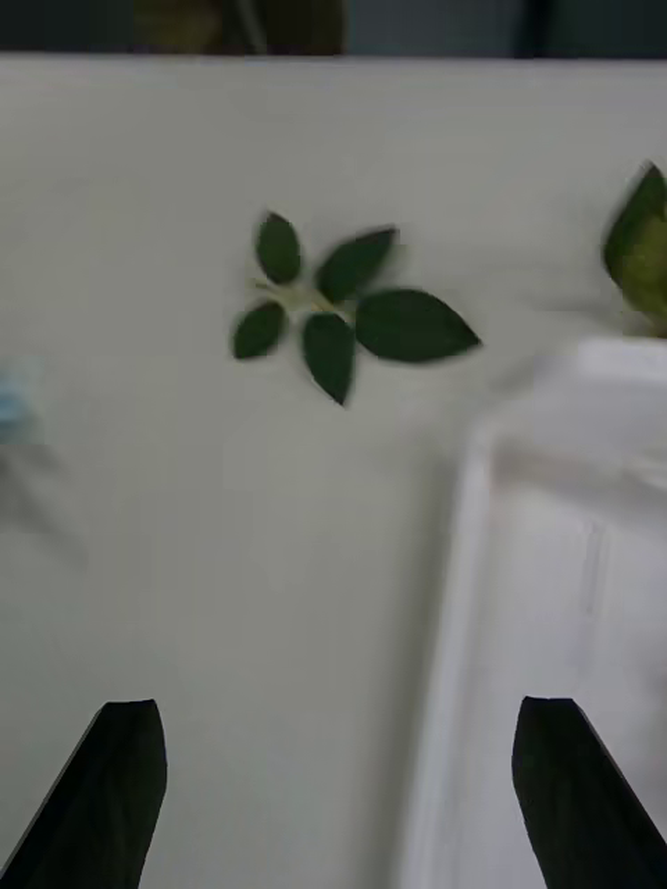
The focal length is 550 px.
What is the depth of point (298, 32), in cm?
84.9
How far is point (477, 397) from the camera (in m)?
0.311
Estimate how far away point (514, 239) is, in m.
0.319
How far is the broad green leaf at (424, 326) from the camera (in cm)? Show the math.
Actual size ≈ 6.5 cm
Edges: (356, 326), (467, 326)
Apparent size = 467 - 356 = 111 px
Distance = focal length · actual size / apparent size = 550 · 6.5 / 111 = 32.2 cm
